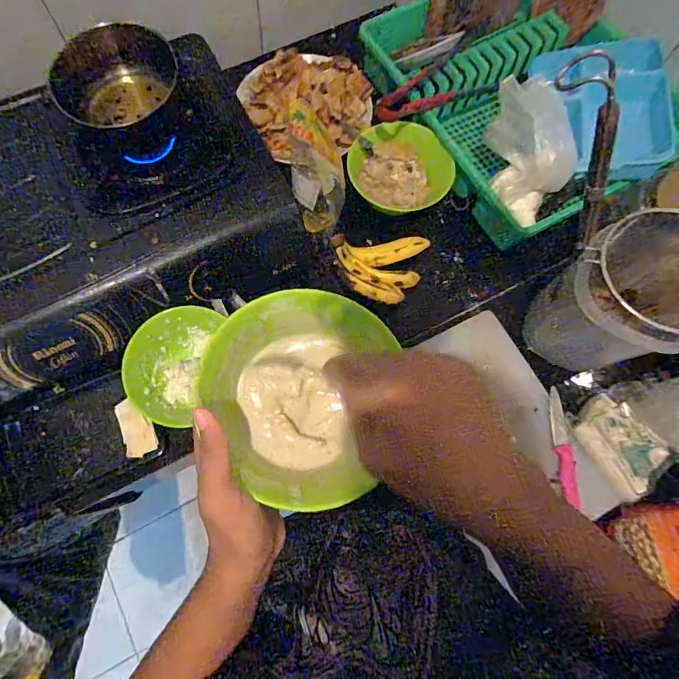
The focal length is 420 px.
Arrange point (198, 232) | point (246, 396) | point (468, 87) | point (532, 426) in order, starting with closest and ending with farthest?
point (246, 396) < point (198, 232) < point (532, 426) < point (468, 87)

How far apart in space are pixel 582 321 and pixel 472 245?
18.3 cm

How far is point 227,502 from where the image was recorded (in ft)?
0.839

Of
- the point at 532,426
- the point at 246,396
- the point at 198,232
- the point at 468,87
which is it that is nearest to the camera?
the point at 246,396

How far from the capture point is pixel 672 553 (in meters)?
0.488

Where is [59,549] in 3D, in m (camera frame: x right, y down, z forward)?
(-0.407, 0.302, 0.562)

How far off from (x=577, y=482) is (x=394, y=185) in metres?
0.479

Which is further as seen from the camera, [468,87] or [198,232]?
[468,87]

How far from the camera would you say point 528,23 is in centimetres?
74.5

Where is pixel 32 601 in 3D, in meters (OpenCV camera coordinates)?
(-0.421, 0.357, 0.527)

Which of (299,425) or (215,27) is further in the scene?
(215,27)

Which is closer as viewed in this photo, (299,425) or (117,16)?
(299,425)

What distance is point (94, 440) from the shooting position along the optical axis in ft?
1.749

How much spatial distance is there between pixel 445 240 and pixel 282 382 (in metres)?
0.433

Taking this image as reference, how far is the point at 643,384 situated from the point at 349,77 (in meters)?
0.624

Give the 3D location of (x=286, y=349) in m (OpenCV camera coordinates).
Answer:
(-0.044, 0.007, 0.330)

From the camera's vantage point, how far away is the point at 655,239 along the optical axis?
0.537m

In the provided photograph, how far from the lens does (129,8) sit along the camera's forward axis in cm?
64.3

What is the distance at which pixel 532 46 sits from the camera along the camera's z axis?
2.417ft

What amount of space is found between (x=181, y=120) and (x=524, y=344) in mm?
570

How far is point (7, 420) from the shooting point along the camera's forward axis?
49.9 centimetres

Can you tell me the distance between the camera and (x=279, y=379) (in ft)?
1.092

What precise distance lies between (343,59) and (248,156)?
0.278 meters
